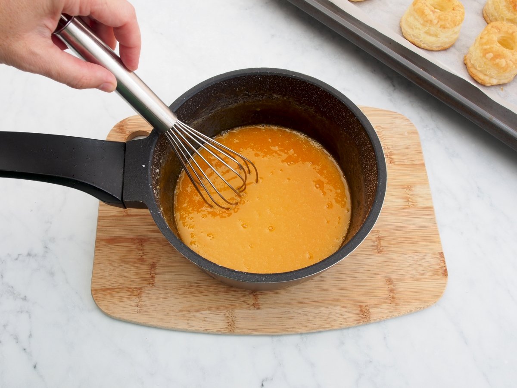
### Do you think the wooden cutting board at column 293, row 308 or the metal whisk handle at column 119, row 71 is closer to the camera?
metal whisk handle

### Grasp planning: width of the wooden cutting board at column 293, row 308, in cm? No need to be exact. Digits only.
27

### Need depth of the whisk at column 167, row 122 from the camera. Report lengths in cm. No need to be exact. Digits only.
43

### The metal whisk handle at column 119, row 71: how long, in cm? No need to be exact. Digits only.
10

